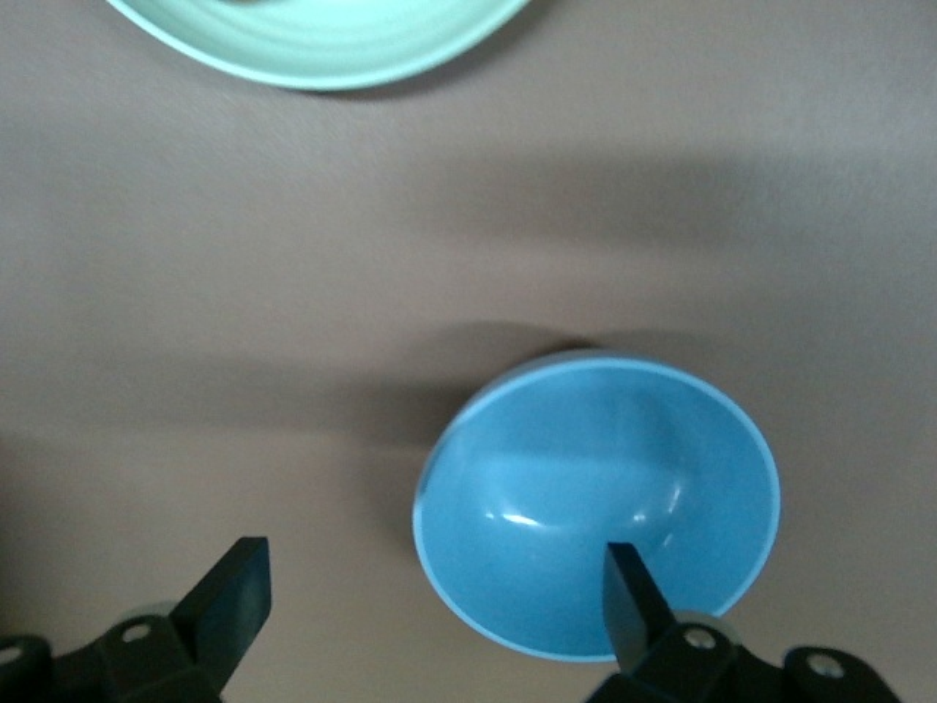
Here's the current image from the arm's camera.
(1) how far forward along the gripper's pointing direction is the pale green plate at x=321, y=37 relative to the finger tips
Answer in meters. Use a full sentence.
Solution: Measured along the approach axis, the fingertips are short of the pale green plate at x=321, y=37 by 0.049 meters.
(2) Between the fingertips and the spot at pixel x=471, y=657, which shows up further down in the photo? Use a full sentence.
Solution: In the photo, the spot at pixel x=471, y=657 appears further down.
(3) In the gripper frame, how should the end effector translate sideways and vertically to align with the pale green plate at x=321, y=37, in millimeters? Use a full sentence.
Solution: Move the gripper 43 millimeters to the left and 171 millimeters up.
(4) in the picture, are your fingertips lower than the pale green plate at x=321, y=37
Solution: Yes.
